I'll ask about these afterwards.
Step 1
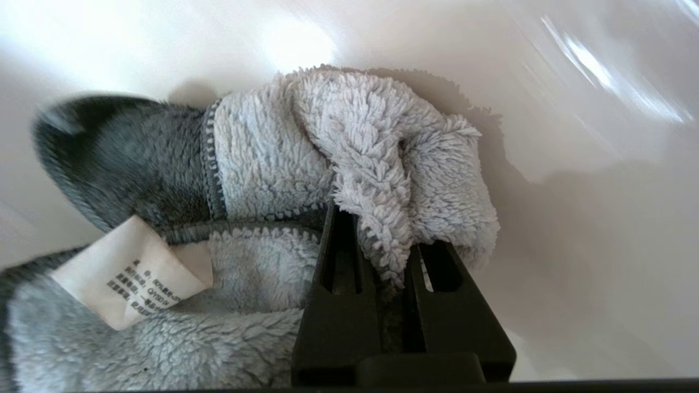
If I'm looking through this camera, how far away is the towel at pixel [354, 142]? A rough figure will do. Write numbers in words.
Four inches
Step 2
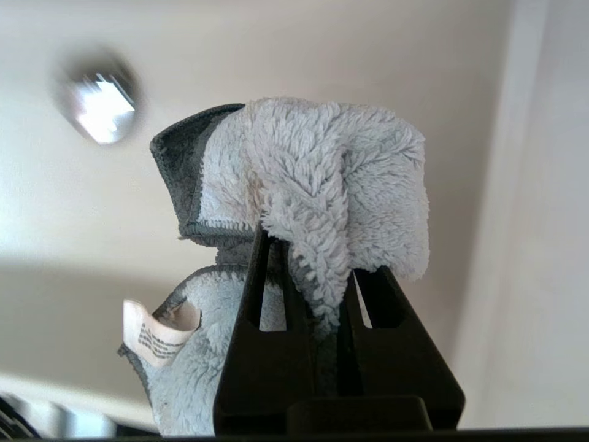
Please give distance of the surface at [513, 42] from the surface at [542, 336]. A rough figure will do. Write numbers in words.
Seven inches
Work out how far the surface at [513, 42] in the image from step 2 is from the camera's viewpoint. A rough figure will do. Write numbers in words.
Nine inches
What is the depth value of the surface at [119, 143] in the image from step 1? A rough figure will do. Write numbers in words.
Five inches
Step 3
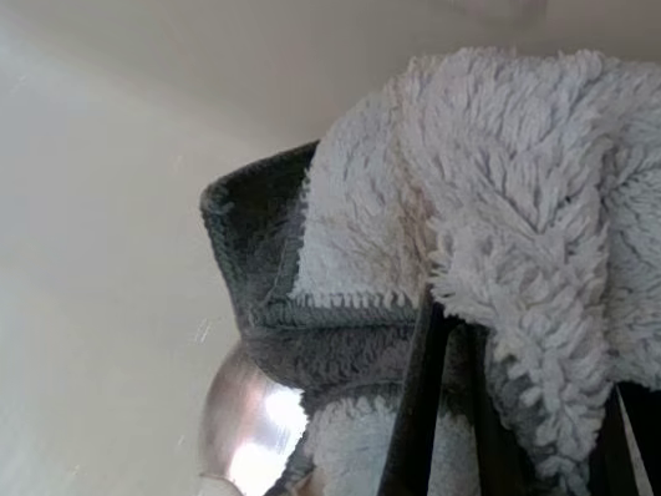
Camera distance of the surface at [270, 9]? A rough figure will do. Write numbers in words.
Eight inches
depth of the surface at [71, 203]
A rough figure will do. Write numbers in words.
Eleven inches
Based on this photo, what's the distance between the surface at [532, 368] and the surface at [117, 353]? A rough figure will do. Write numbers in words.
Eight inches
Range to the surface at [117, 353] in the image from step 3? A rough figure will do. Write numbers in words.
Eleven inches
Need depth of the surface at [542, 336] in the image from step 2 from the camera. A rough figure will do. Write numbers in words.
Ten inches
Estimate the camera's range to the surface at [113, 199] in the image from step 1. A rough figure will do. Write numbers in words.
Five inches
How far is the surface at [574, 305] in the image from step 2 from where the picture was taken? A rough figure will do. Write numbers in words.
Ten inches
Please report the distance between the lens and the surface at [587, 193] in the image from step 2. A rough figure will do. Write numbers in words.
Nine inches
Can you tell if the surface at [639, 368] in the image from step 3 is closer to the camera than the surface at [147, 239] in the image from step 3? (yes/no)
Yes
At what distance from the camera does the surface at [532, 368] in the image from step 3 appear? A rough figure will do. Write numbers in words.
Four inches
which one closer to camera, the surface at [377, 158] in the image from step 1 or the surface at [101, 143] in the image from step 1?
The surface at [377, 158] in the image from step 1
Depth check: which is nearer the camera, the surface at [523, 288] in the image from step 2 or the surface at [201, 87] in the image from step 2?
The surface at [523, 288] in the image from step 2
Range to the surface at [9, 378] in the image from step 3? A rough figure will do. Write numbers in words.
Eleven inches
